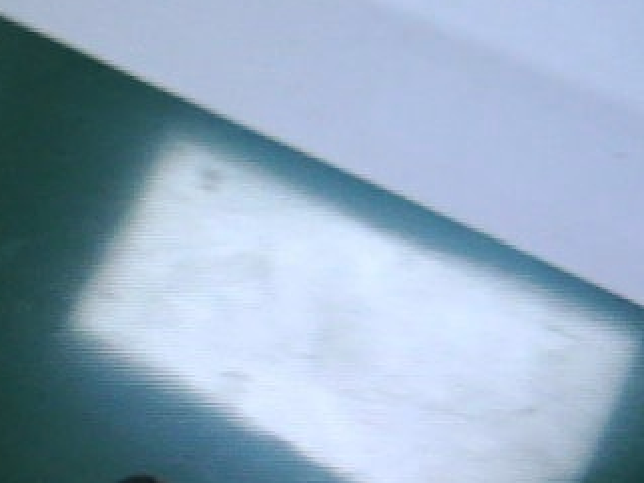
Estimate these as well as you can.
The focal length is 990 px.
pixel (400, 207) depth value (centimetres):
21.9
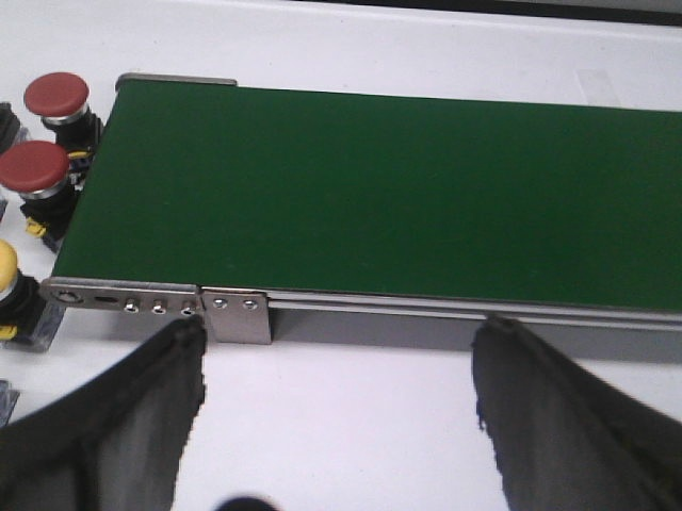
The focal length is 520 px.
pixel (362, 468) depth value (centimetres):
29.2
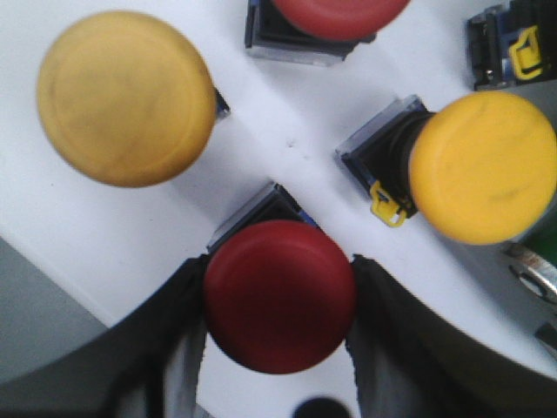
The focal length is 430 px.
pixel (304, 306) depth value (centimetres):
10.5
